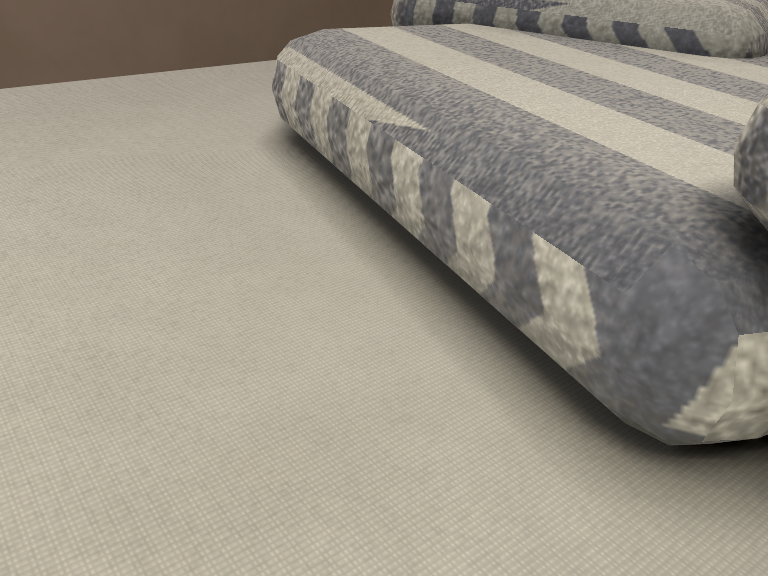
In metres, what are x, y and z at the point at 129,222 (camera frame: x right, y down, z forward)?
(-0.230, -0.059, 0.623)

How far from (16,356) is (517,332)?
0.333 m

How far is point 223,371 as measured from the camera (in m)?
0.434

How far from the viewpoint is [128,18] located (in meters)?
2.123

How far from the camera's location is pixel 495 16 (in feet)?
2.773

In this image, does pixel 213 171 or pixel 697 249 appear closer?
pixel 697 249

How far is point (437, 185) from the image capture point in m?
0.488

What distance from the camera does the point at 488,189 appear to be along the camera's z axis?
443mm

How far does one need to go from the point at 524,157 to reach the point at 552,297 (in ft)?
0.346

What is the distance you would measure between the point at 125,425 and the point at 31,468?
5.1 cm

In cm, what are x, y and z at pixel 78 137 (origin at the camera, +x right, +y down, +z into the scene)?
(-36.8, -18.1, 82.9)

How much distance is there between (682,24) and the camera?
0.736m

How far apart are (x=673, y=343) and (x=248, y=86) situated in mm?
898

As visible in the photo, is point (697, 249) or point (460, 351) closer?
point (697, 249)

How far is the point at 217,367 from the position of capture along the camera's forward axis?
43.8 centimetres

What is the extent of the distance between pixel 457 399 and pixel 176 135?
58.4 cm

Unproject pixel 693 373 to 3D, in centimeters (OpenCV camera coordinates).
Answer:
(14.5, 4.0, 32.3)

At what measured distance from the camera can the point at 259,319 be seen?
48.9 cm

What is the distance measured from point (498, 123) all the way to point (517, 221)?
109mm

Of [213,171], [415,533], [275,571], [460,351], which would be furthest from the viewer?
[213,171]

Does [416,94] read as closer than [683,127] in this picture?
No

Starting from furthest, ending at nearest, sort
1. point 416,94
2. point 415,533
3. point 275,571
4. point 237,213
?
point 237,213
point 416,94
point 415,533
point 275,571

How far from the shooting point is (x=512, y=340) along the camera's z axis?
47.7 centimetres
